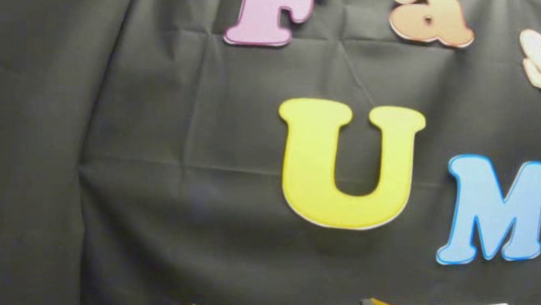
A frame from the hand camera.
- point (377, 47) camera distance (mm): 787
- sensor-to-point (374, 54) distance (mm): 785
- direct distance point (329, 225)–point (137, 169) (mm): 482
- Euclidean distance point (222, 122) to point (374, 54) (mm): 445
- dist point (377, 47) to point (407, 227) (mm): 533
